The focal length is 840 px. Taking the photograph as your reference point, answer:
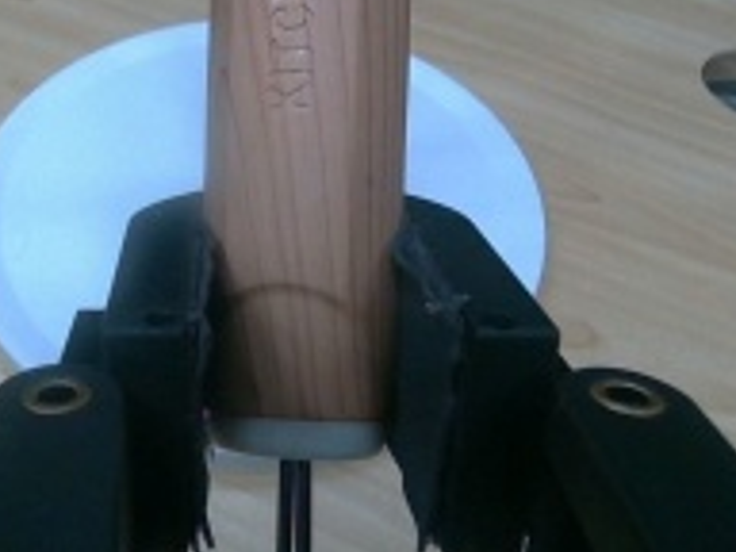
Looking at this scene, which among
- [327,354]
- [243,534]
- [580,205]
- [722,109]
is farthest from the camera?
[722,109]

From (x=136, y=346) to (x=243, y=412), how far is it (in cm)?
2.4

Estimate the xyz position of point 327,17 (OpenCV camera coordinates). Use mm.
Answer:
(-5, -28, 90)

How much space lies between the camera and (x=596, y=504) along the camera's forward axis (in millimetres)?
68

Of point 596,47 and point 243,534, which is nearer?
point 243,534

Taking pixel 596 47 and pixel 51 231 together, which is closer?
pixel 51 231

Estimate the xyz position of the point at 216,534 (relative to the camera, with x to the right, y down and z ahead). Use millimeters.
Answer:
(-44, 74, 237)

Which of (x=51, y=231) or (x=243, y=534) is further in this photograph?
(x=51, y=231)

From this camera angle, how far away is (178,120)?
33.1cm

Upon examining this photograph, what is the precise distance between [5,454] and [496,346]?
4.3 cm

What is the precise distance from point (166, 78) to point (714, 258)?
221mm

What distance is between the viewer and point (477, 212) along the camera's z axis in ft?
1.055

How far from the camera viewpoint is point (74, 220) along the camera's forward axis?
0.288 m

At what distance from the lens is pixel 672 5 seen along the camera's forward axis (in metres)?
0.423

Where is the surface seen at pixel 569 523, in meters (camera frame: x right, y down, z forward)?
(0.017, 0.021, 0.077)

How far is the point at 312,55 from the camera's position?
0.090 metres

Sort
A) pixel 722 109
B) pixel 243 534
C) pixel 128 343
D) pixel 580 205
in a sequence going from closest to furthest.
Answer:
pixel 128 343 < pixel 243 534 < pixel 580 205 < pixel 722 109

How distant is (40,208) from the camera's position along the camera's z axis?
289mm

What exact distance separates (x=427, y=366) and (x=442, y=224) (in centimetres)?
2.1

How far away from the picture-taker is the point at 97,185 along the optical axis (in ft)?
0.988

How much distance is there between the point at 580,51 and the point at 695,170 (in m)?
0.080

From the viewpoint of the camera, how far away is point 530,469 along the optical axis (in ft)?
0.272

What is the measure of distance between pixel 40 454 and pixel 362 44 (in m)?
0.055
